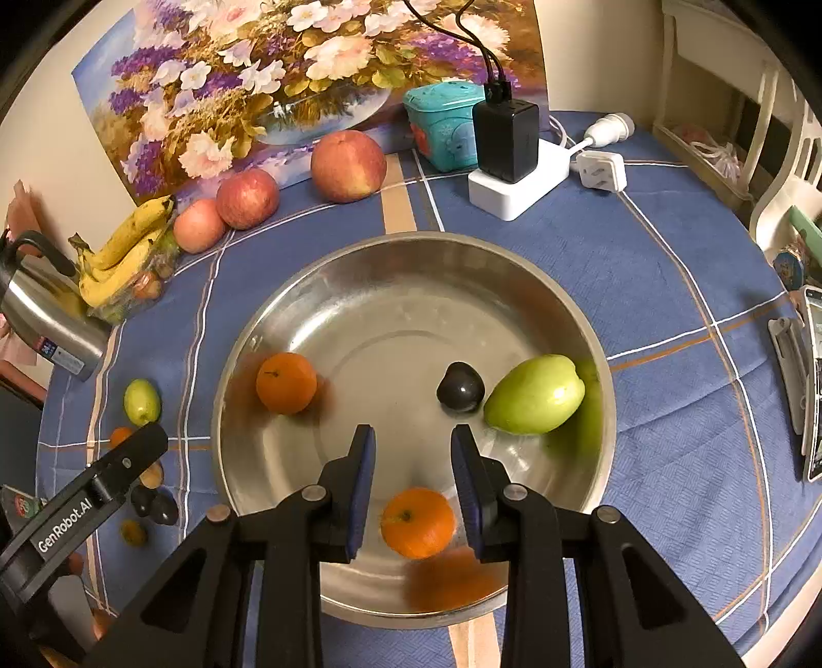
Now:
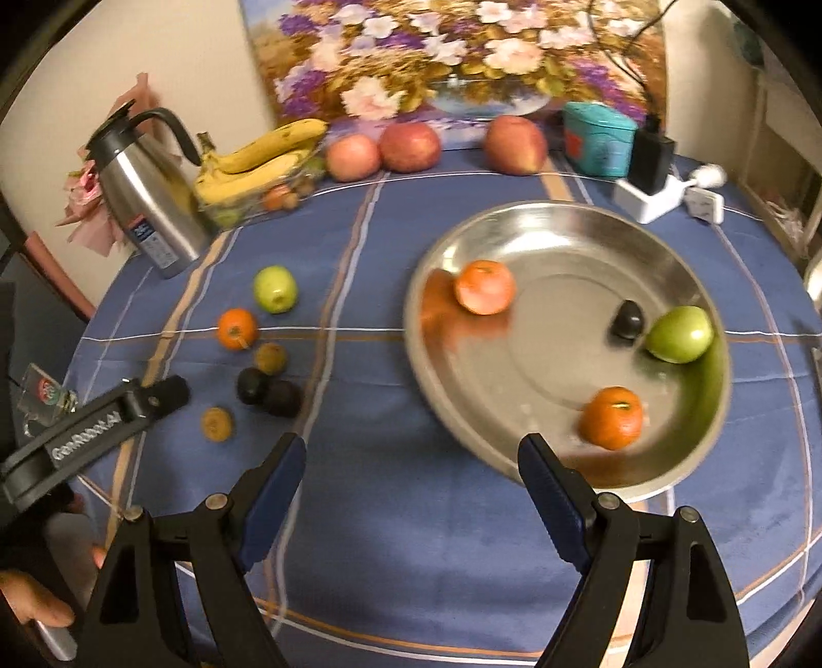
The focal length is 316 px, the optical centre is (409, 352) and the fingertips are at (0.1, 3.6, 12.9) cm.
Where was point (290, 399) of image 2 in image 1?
[168, 512]
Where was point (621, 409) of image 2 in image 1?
[401, 522]
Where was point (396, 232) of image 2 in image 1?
[234, 313]
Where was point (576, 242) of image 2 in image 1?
[401, 284]
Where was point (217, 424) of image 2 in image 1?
[131, 533]
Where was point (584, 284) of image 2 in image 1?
[412, 341]
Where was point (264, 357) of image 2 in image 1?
[145, 474]
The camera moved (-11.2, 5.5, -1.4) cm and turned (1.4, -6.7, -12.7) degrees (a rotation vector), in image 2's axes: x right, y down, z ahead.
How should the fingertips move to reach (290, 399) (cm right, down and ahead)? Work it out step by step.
Match in image 1: (168, 512)
Lens distortion: too large to triangulate
Depth ≈ 20.0 cm
Right of the camera ≈ -8.0 cm
Down from the camera ≈ 3.1 cm
From the fingertips = (right, down, depth) - fingertips = (-8.0, 3.1, 20.0) - (0.1, 3.6, 12.9) = (-8.1, -0.5, 7.1) cm
Is that point where the fingertips would close? no
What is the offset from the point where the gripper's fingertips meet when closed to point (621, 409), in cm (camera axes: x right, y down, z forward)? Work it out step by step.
Match in image 1: (401, 522)
Lens distortion: too large to triangulate
Depth ≈ 13.8 cm
Right of the camera ≈ 11.2 cm
Down from the camera ≈ 3.0 cm
From the fingertips = (right, down, depth) - fingertips = (11.2, 3.0, 13.8) - (0.1, 3.6, 12.9) = (11.1, -0.6, 0.9) cm
Is that point where the fingertips would close? no
